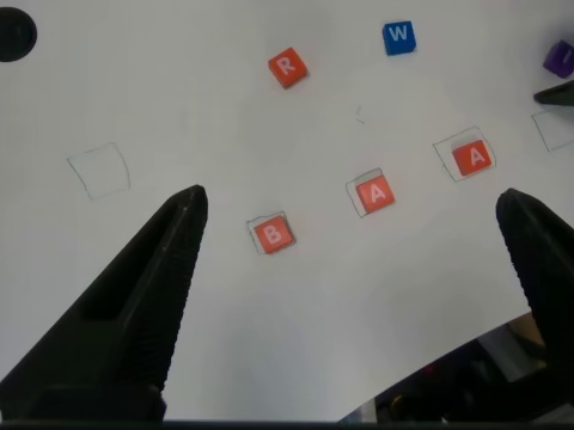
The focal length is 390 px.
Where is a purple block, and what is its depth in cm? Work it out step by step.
Position in the image: (562, 57)
Edge pixels: (554, 73), (570, 45)
Apparent span = √((570 - 554)² + (73 - 45)²) = 32 px
Physical span ≈ 3.4 cm
Depth = focal length × physical span / apparent span = 390 × 3.4 / 32 = 41.4 cm
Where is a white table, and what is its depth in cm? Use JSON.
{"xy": [183, 96], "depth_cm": 40.3}
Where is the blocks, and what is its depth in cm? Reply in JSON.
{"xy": [376, 192], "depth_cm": 39.8}
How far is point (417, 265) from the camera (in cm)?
40.7
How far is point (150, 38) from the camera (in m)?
0.406
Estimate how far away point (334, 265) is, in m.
0.399
